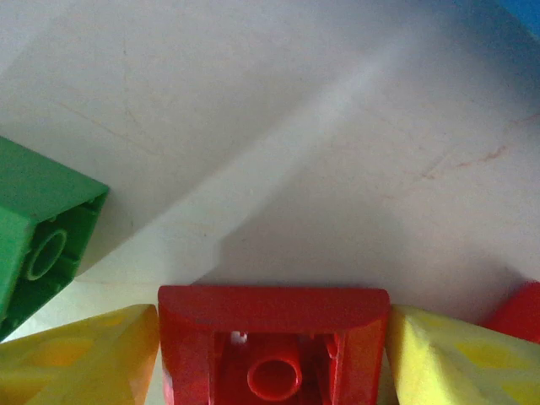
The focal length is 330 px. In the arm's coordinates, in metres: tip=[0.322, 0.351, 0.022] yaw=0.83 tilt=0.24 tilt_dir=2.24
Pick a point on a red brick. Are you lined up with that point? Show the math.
Red brick: pixel (274, 312)
Spot straight below the gripper: (273, 321)
Gap right in the picture ≈ 0.000 m
Gap up in the picture ≈ 0.007 m
Picture right, in the arm's axes = (cos(yaw), sin(yaw)) = (cos(0.83), sin(0.83)) = (0.675, 0.738)
Picture up, in the arm's axes = (-sin(yaw), cos(yaw)) = (-0.738, 0.675)
Move = gap right × picture right + gap up × picture up = 0.000 × (0.675, 0.738) + 0.007 × (-0.738, 0.675) = (-0.005, 0.005) m
Target = tip + move = (0.322, 0.351) + (-0.005, 0.005) = (0.317, 0.356) m
Length of the move = √((-0.005)² + 0.005²) = 0.007 m
Lined up (within 0.02 m)? 0.007 < 0.02, so yes
